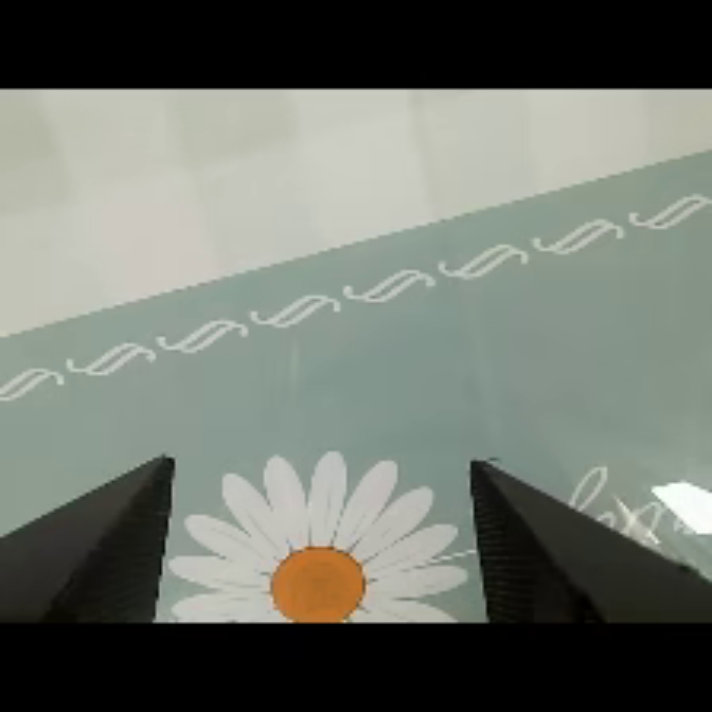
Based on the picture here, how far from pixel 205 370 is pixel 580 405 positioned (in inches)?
5.68

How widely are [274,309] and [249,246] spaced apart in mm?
25

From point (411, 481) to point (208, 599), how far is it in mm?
96

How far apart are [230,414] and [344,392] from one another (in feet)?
0.144

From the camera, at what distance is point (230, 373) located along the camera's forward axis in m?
0.283

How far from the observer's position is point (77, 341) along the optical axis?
0.276 m

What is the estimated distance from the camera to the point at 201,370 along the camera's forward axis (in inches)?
11.11

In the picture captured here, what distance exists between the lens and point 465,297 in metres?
0.280

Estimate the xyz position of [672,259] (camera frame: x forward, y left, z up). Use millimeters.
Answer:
(281, -125, 40)

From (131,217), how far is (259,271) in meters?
0.047

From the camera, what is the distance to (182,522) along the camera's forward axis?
0.299 metres

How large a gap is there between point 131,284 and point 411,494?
0.438 feet

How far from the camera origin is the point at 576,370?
29.2 cm

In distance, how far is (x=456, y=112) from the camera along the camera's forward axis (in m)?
0.261

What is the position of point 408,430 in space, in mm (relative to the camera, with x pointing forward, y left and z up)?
(295, -30, -24)

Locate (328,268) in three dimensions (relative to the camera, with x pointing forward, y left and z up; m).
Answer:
(0.274, 0.001, 0.036)

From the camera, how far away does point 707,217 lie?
0.909 feet

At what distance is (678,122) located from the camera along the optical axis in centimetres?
26.6
